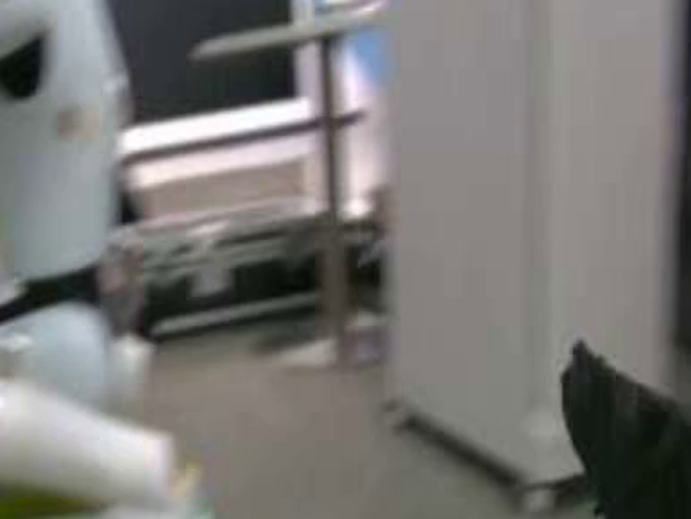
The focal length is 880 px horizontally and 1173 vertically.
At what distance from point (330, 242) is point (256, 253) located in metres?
0.394

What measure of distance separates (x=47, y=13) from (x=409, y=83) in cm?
108.0

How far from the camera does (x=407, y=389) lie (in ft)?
6.834

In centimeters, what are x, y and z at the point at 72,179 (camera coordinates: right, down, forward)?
(-35.1, -8.1, 109.5)

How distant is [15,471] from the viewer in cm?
96.8

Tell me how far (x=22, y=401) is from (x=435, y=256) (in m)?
1.131

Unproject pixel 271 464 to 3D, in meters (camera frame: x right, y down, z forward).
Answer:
(-0.173, 0.350, 1.996)

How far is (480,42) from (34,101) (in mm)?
962

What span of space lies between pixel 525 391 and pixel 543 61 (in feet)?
1.450

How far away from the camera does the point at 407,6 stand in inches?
77.68

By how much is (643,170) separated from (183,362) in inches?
58.40

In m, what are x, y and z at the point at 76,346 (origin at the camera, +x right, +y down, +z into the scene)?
(-0.349, 0.081, 1.094)

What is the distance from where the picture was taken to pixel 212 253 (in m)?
3.012

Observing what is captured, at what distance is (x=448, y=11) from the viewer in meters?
1.855

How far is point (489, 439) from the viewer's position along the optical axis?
5.969ft

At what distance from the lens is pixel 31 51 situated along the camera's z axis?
1034 mm

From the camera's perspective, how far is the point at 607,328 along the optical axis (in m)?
1.747

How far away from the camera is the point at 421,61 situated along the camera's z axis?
1938mm

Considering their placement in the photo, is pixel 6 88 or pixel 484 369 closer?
pixel 6 88
